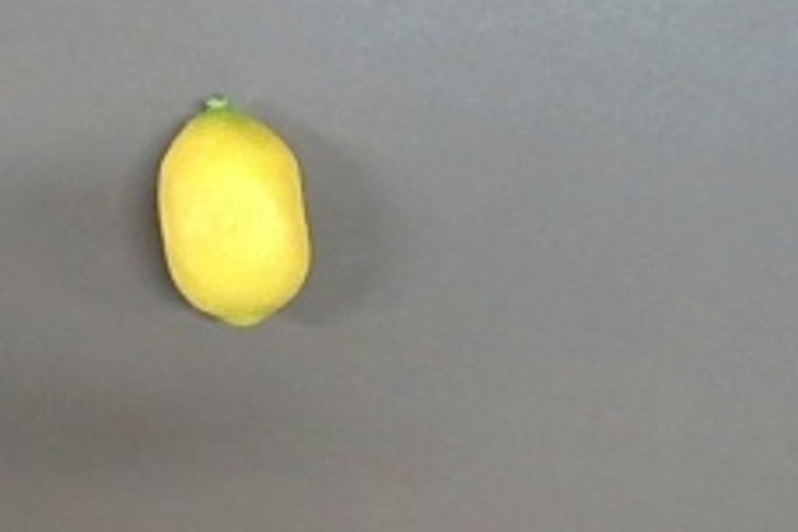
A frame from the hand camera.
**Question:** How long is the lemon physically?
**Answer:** 94 millimeters.

